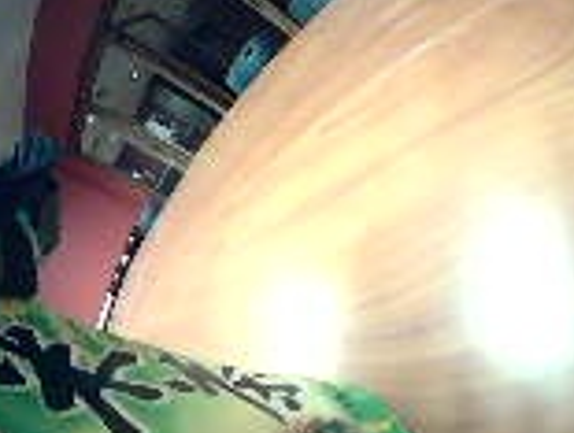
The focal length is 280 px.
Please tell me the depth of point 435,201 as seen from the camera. About 9.8 centimetres
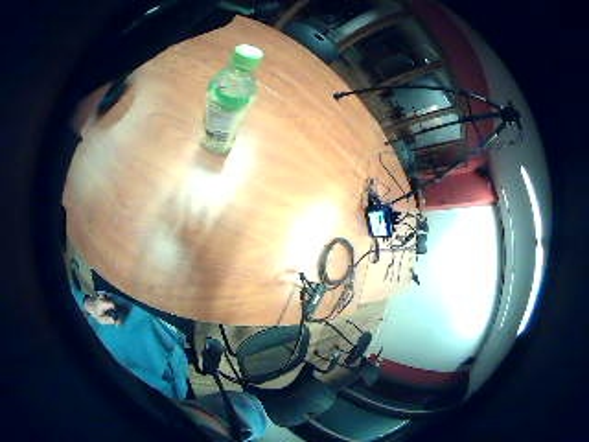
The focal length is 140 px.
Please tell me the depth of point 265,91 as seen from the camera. About 31.5 centimetres
